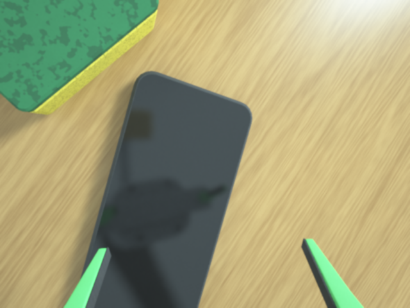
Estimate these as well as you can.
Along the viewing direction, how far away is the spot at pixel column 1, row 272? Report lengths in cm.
12.9 centimeters

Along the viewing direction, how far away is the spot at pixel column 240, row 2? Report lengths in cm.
14.8 centimeters

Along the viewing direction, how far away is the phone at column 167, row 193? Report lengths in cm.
14.0 centimeters

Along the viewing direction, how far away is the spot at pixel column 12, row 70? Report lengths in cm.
9.6 centimeters

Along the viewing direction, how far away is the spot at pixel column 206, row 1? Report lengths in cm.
14.3 centimeters

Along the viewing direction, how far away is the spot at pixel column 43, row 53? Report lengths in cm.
9.8 centimeters

